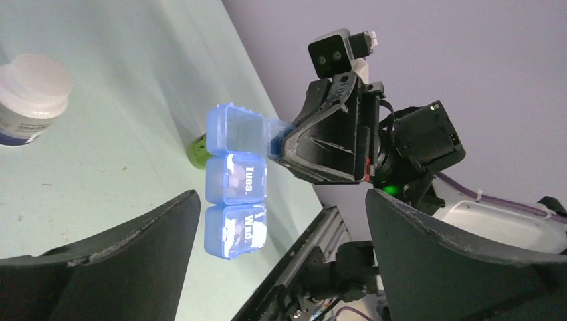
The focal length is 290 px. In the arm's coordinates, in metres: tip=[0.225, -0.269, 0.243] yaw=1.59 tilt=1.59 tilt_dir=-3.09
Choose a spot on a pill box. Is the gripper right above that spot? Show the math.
Pill box: pixel (235, 223)
Spot straight below the gripper: (236, 218)
Gap right in the image ≈ 0.001 m
Gap up in the image ≈ -0.003 m
Image right, in the arm's axes = (cos(yaw), sin(yaw)) = (cos(1.59), sin(1.59)) = (-0.019, 1.000)
Image up, in the arm's axes = (-sin(yaw), cos(yaw)) = (-1.000, -0.019)
Move = gap right · image right + gap up · image up = 0.001 · (-0.019, 1.000) + (-0.003) · (-1.000, -0.019) = (0.003, 0.001) m
Target = tip + move = (0.225, -0.269) + (0.003, 0.001) = (0.228, -0.268) m
Length of the move = √(0.003² + 0.001²) = 0.003 m
Lined up (within 0.02 m)? 0.003 < 0.02, so yes
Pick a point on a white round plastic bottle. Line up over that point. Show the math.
White round plastic bottle: pixel (36, 81)
Spot straight below the gripper: (236, 218)
Gap right in the image ≈ -0.117 m
Gap up in the image ≈ 0.107 m
Image right, in the arm's axes = (cos(yaw), sin(yaw)) = (cos(1.59), sin(1.59)) = (-0.019, 1.000)
Image up, in the arm's axes = (-sin(yaw), cos(yaw)) = (-1.000, -0.019)
Move = gap right · image right + gap up · image up = -0.117 · (-0.019, 1.000) + 0.107 · (-1.000, -0.019) = (-0.105, -0.119) m
Target = tip + move = (0.225, -0.269) + (-0.105, -0.119) = (0.120, -0.388) m
Length of the move = √((-0.105)² + (-0.119)²) = 0.159 m
Lined up to begin with (within 0.02 m)? 0.159 ≥ 0.02, so no
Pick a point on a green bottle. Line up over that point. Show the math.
Green bottle: pixel (197, 155)
Spot straight below the gripper: (236, 218)
Gap right in the image ≈ 0.071 m, ignoring height (the point only appears left of the landing spot because of the viewpoint)
Gap up in the image ≈ 0.210 m
Image right, in the arm's axes = (cos(yaw), sin(yaw)) = (cos(1.59), sin(1.59)) = (-0.019, 1.000)
Image up, in the arm's axes = (-sin(yaw), cos(yaw)) = (-1.000, -0.019)
Move = gap right · image right + gap up · image up = 0.071 · (-0.019, 1.000) + 0.210 · (-1.000, -0.019) = (-0.211, 0.067) m
Target = tip + move = (0.225, -0.269) + (-0.211, 0.067) = (0.014, -0.202) m
Length of the move = √((-0.211)² + 0.067²) = 0.221 m
Lined up to begin with (within 0.02 m)? 0.221 ≥ 0.02, so no
